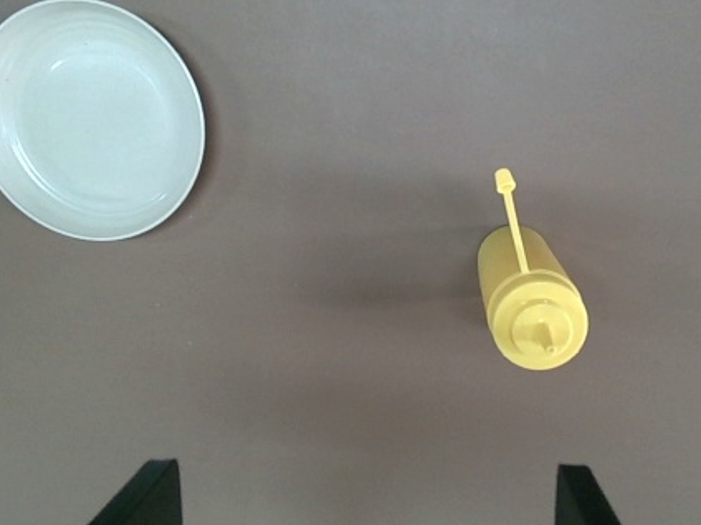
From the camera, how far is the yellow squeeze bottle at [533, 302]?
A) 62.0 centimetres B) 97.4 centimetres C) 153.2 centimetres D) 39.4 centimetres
D
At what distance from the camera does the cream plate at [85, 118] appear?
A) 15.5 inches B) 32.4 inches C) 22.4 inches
C
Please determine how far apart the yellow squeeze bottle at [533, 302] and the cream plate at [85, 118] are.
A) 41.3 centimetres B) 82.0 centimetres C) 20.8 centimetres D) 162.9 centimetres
A
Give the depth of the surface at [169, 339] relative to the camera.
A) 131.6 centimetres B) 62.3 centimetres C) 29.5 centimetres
B
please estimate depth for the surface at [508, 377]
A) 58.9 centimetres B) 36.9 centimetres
A
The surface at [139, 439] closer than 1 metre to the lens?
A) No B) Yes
B
